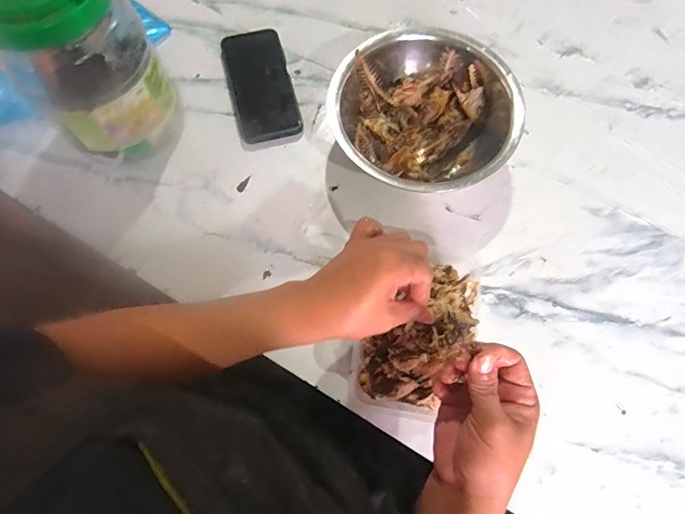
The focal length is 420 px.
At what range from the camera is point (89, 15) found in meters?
0.36

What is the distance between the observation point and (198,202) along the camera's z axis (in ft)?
1.64

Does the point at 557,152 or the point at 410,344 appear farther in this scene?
the point at 557,152

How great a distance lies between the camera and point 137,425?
20.7cm

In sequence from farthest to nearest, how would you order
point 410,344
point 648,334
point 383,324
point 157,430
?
1. point 648,334
2. point 410,344
3. point 383,324
4. point 157,430

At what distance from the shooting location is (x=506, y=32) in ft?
1.95

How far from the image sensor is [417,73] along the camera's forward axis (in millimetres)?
527

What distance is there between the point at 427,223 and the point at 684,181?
33.0cm

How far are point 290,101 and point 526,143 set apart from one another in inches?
12.17

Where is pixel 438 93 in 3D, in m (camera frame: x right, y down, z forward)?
(0.121, -0.207, 0.528)

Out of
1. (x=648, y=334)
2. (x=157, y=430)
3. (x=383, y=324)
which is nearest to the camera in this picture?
(x=157, y=430)

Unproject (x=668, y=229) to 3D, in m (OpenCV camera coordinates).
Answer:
(0.390, -0.032, 0.499)

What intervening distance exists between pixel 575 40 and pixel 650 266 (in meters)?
0.34

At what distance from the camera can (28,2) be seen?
1.127 ft

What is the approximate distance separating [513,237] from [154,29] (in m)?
0.55

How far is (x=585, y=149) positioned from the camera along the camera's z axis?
53.2 centimetres

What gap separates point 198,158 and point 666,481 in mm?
617

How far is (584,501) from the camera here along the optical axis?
412 mm

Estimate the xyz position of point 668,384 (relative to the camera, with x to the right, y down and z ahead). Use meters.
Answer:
(0.348, 0.135, 0.444)

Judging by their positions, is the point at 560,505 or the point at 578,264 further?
the point at 578,264

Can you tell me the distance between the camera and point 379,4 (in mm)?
605

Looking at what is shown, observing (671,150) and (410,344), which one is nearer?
(410,344)

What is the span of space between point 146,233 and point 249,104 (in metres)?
0.21
